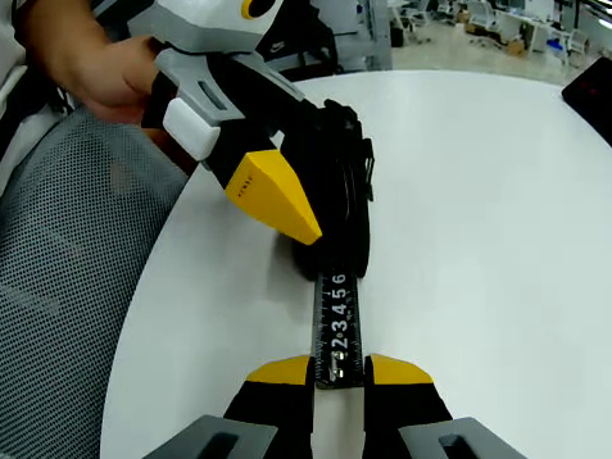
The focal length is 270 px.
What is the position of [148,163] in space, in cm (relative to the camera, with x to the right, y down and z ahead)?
(-18.6, -7.4, 27.1)

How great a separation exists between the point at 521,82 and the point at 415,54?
2568mm

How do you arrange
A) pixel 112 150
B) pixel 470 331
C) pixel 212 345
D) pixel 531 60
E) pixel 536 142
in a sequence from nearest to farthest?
pixel 470 331
pixel 212 345
pixel 536 142
pixel 112 150
pixel 531 60

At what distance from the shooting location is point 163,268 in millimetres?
204

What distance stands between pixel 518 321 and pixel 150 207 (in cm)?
34.0

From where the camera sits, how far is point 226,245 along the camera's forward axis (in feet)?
0.662

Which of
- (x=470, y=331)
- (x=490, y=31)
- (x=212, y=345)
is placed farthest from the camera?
(x=490, y=31)

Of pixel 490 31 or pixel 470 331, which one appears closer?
pixel 470 331

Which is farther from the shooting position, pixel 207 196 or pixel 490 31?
pixel 490 31

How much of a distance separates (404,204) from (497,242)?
0.073 m

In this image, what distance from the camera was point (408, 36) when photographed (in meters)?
2.758

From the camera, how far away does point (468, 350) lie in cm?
11.4

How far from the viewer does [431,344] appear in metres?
0.123

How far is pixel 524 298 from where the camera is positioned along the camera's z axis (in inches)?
4.68

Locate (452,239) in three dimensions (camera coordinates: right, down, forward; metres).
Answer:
(0.095, 0.007, 0.159)

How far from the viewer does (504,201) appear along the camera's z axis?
6.42 inches

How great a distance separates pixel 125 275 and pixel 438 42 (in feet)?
11.965

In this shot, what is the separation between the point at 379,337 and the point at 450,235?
0.272ft

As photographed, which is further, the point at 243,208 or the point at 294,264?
the point at 294,264

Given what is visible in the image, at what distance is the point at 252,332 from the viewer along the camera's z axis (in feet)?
0.502

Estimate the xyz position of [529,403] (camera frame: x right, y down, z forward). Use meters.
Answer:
(0.111, 0.094, 0.082)

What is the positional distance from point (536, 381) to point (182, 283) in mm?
240

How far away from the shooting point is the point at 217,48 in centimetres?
14.0
